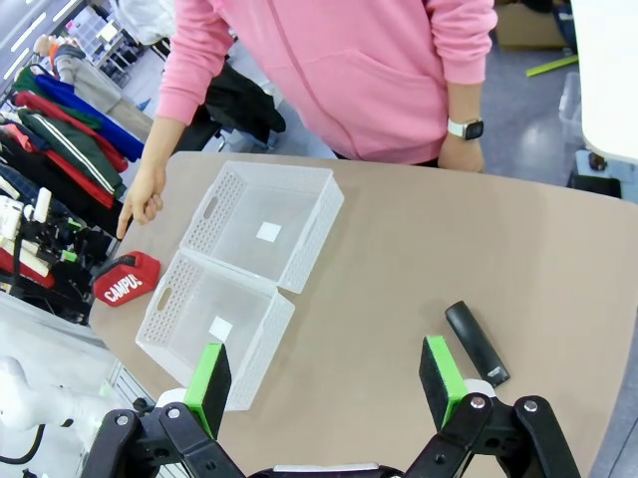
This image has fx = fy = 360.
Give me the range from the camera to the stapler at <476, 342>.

About 0.406 meters

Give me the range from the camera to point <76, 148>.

About 1.533 meters

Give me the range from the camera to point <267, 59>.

About 0.569 meters

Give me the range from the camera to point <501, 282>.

About 0.451 meters

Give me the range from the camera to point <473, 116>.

About 0.531 meters

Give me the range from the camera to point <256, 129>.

About 2.224 meters

